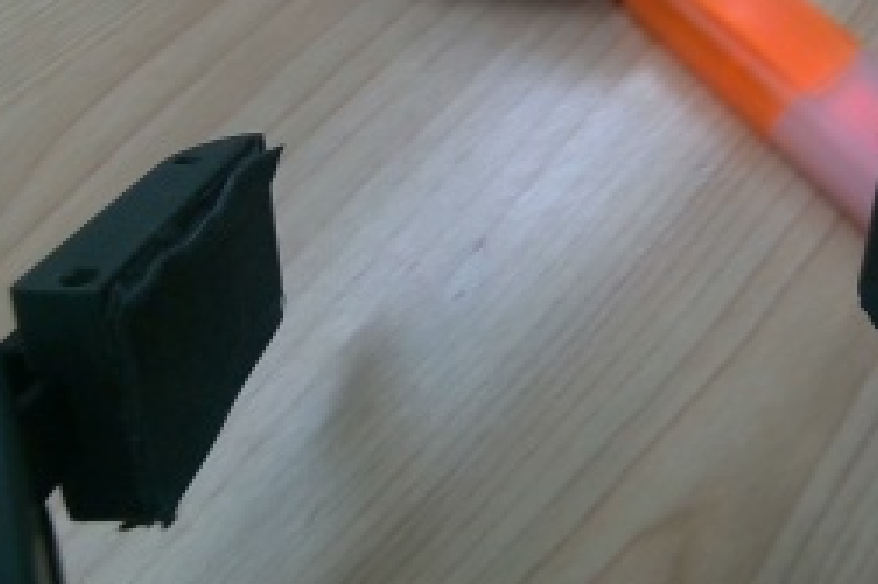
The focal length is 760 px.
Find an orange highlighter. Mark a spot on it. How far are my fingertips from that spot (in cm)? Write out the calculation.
Where the fingertips would meet: pixel (593, 232), depth ~ 11.2 cm
Orange highlighter: pixel (764, 47), depth ~ 13.7 cm
Forward = object depth - fingertip depth = 13.7 - 11.2 = 2.5 cm
Right of the fingertips ~ 3.3 cm
Down from the fingertips ~ -3.2 cm
Straight-line distance = sqrt(forward**2 + right**2 + down**2) = sqrt(2.5**2 + 3.3**2 + (-3.2)**2) = 5.2 cm
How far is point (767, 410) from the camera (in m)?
0.124
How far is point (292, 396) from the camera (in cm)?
12.4
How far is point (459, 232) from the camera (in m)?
0.136
